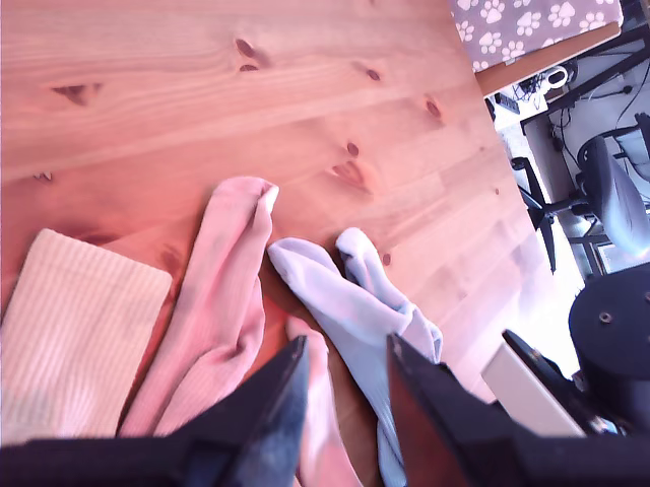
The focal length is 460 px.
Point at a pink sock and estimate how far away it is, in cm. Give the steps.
Position in the image: (210, 344)
Edge pixels: (177, 302), (263, 335)
Apparent span = √((263 − 177)² + (335 − 302)²) = 92 px
Real span ≈ 5.4 cm
Depth = focal length × real span / apparent span = 460 × 5.4 / 92 = 27.0 cm
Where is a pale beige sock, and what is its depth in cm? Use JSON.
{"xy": [84, 304], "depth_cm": 23.6}
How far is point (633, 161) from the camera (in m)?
2.16
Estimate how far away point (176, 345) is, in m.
0.26
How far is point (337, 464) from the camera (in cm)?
30.4
